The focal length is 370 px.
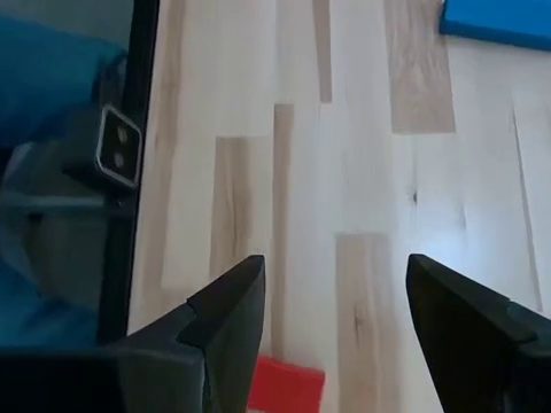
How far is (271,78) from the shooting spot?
11.35 inches

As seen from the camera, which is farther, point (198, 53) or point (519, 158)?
point (198, 53)

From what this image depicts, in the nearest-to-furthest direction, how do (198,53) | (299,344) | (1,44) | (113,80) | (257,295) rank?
1. (257,295)
2. (299,344)
3. (113,80)
4. (198,53)
5. (1,44)

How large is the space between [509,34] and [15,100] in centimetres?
67.9

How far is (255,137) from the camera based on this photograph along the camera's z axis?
27.8cm

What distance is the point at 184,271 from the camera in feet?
0.856

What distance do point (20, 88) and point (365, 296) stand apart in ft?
2.093

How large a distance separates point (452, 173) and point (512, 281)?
3.22 inches

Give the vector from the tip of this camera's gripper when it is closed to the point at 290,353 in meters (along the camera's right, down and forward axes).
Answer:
(-0.007, 0.076, 0.132)

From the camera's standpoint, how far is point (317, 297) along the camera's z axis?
0.808 ft

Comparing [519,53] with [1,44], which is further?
[1,44]

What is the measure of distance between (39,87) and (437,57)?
2.007 ft

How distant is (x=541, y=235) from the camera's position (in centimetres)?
23.7

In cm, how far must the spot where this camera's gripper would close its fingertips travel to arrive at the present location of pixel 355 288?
14.5

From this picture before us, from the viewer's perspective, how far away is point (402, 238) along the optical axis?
0.249 m

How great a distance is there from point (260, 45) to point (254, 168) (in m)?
0.103

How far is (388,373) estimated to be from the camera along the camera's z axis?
0.230 meters

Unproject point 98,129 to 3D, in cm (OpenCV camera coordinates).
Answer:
(-10.8, -4.7, 23.3)

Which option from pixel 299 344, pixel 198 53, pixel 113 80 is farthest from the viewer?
pixel 198 53

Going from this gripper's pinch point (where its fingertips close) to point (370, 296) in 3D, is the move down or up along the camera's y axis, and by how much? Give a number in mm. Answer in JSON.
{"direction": "down", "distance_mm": 40}

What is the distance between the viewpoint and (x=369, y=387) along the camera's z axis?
230mm

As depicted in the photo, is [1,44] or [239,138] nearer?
[239,138]

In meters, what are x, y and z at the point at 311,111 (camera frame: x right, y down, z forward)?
(0.028, -0.071, 0.278)

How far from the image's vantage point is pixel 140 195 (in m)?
0.278

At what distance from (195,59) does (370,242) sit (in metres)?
0.197

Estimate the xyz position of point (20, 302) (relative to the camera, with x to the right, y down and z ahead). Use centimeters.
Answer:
(-36.2, 13.7, 54.8)

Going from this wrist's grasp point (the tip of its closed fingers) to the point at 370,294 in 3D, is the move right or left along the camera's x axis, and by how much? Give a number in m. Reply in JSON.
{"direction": "right", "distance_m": 0.045}
